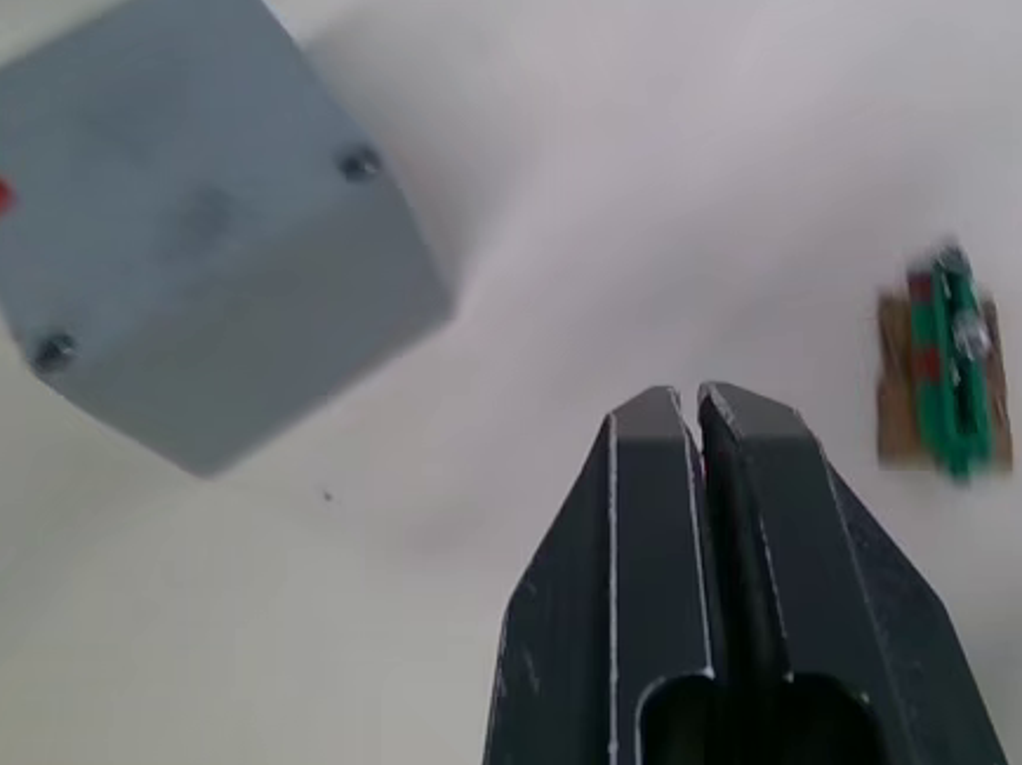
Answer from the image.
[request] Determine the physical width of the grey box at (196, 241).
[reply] 6.7 centimeters
